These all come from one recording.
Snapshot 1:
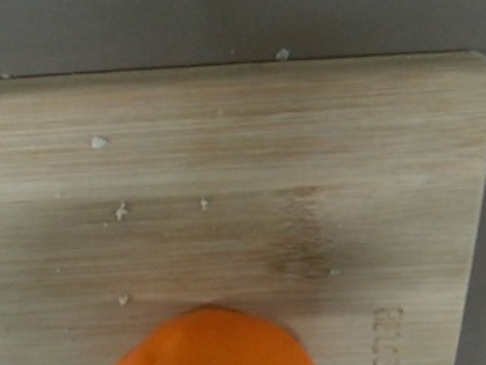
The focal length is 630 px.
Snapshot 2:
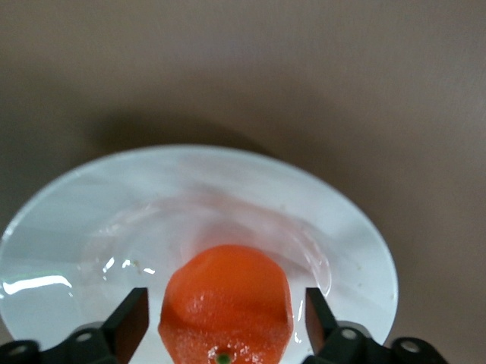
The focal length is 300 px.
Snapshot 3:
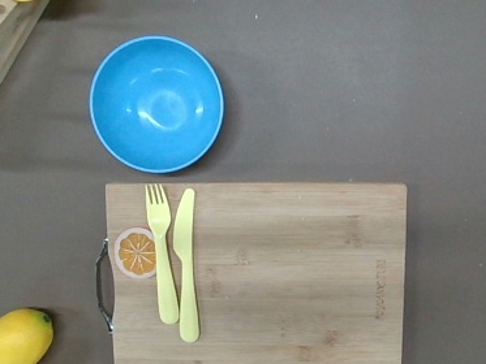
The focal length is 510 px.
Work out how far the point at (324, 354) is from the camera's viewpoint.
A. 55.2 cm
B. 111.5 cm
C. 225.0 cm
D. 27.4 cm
A
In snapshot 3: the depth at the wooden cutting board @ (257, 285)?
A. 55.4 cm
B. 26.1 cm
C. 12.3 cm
A
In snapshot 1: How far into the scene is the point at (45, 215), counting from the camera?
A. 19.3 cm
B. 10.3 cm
A
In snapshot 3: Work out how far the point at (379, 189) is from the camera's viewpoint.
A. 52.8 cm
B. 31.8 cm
A
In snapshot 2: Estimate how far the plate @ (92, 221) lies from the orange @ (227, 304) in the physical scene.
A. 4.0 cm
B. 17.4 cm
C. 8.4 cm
C
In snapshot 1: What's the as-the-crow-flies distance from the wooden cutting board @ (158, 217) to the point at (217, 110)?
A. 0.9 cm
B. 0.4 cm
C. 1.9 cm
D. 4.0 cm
D
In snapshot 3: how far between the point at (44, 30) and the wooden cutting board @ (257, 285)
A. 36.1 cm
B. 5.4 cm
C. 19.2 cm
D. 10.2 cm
A
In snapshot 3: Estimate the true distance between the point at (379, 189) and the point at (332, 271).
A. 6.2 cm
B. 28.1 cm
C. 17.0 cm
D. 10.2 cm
D
